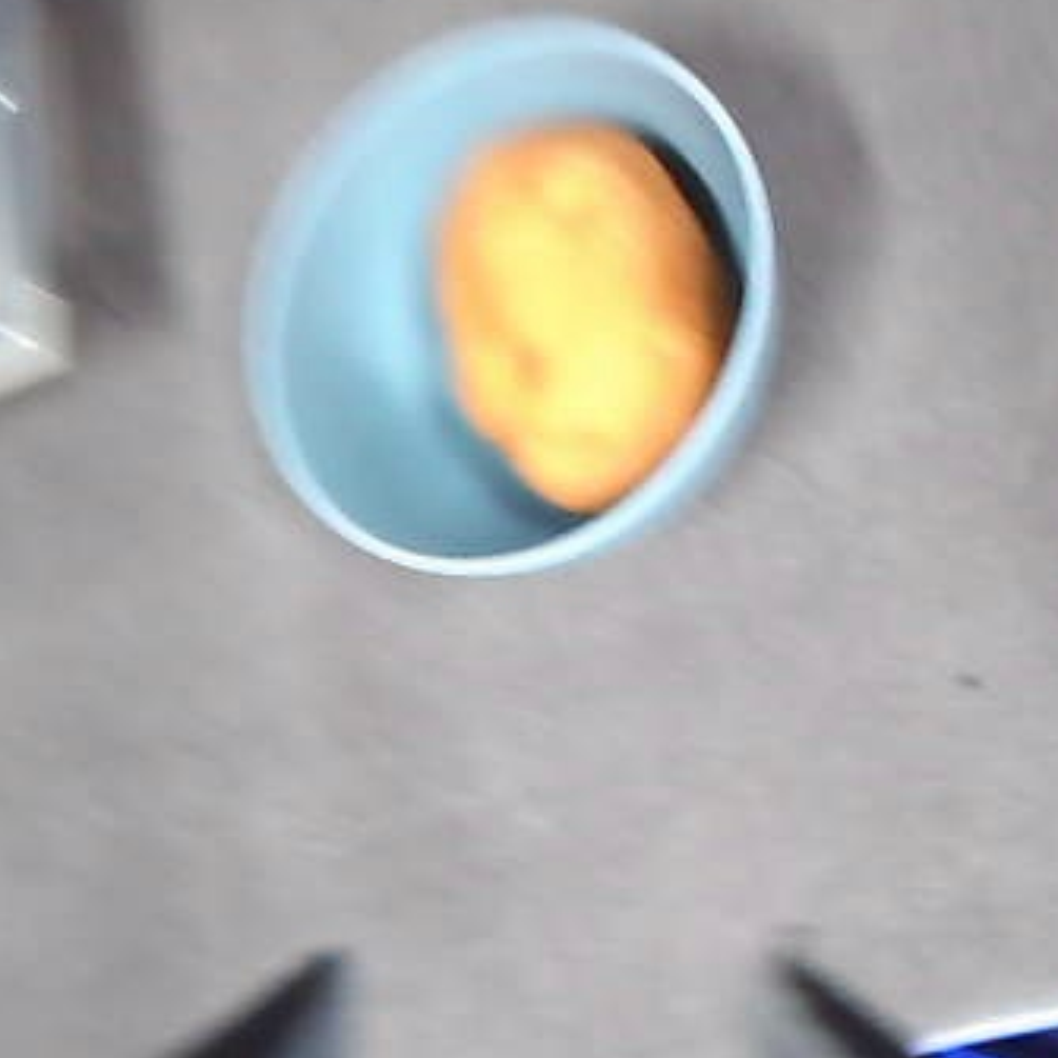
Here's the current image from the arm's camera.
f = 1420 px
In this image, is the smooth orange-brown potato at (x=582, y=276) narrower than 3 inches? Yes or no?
Yes.
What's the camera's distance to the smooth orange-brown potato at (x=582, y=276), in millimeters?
The depth is 294 millimeters.
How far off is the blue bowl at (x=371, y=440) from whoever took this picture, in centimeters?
It's about 34.7 centimeters away.
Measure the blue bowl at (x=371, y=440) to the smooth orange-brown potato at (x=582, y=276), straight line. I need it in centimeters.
Straight line: 7.7 centimeters.
